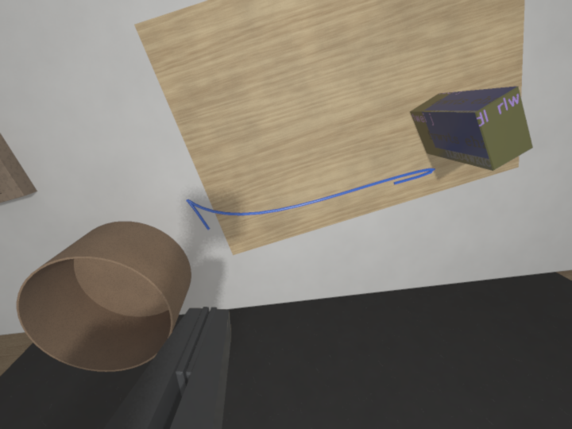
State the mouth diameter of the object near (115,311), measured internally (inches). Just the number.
5.0
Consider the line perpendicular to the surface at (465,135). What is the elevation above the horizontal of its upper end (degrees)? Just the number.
0
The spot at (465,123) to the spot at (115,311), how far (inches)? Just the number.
16.2
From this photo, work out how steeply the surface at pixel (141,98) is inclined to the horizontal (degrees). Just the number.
0
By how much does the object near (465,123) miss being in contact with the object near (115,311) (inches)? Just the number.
11.3
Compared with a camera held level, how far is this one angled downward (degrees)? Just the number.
68
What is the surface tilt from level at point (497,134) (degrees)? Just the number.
0
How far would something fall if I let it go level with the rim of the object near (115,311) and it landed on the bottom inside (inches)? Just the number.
2.9
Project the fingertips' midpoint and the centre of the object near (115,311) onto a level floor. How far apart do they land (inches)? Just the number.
6.6
